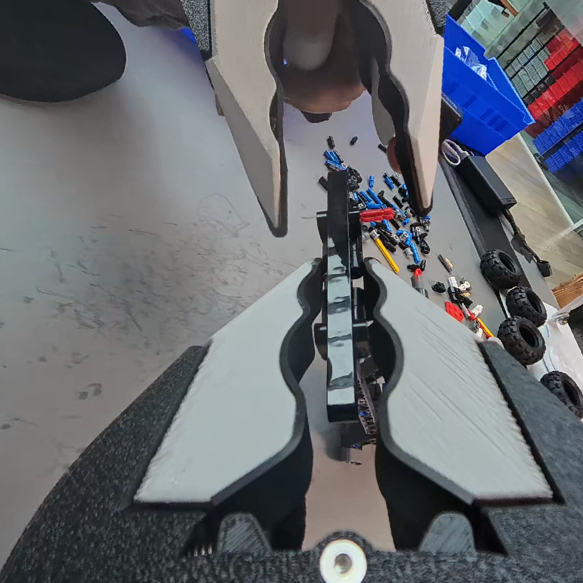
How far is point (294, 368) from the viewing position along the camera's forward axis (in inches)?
3.90

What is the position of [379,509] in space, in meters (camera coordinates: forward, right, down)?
(0.244, 0.056, 0.137)

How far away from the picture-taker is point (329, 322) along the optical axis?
0.409 feet

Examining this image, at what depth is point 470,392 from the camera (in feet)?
0.253

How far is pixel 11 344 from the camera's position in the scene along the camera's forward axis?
0.202 m

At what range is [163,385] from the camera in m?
0.087

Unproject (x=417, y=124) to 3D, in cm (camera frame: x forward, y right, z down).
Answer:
(14.1, 4.6, -5.9)

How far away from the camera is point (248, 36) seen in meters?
0.149

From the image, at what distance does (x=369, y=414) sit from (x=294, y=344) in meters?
0.106

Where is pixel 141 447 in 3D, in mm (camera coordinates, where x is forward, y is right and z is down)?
(74, -25, 27)

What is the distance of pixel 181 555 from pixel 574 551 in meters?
0.055

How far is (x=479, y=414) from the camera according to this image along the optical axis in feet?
0.237

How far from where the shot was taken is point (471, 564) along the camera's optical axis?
0.157 feet

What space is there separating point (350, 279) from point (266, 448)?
75 millimetres

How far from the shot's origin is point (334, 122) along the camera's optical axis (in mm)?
489
